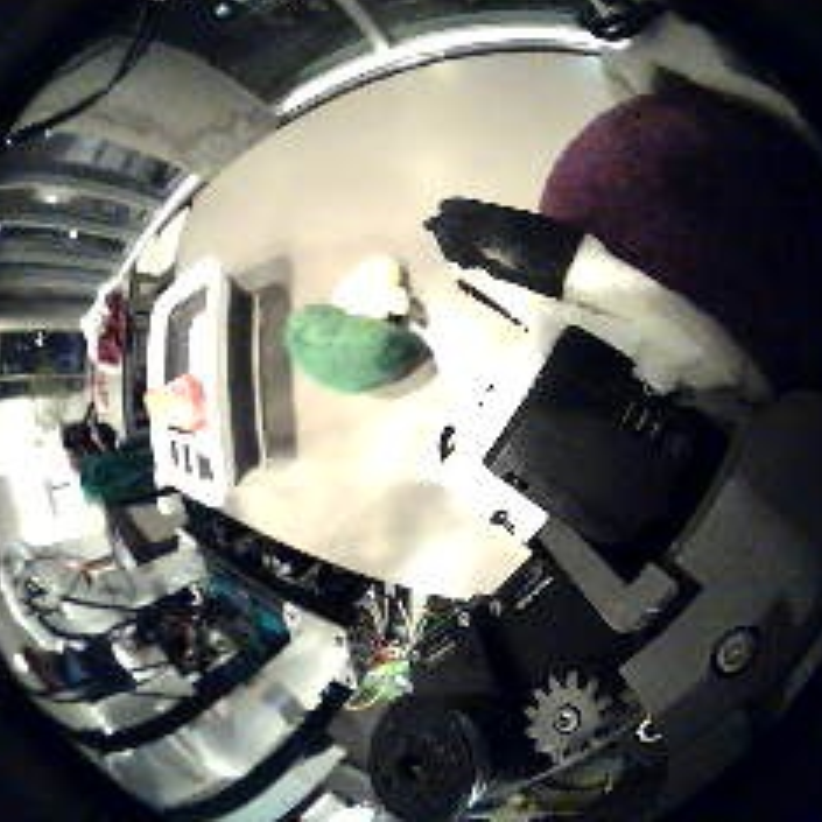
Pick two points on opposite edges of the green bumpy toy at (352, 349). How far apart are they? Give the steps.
Actual span ≈ 7.1 cm
Edges: (342, 388), (361, 321)
Span in pixels = √((361 - 342)² + (388 - 321)²) = 70 px
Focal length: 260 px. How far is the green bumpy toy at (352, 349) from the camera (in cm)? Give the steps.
Distance from the camera = focal length × actual span / span in pixels = 260 × 7.1 / 70 = 26.4 cm
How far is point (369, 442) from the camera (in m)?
0.353
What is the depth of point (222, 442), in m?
0.301
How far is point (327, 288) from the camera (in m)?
0.367
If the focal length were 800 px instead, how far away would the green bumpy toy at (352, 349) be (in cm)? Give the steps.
Distance from the camera = focal length × actual span / span in pixels = 800 × 7.1 / 70 = 81.1 cm
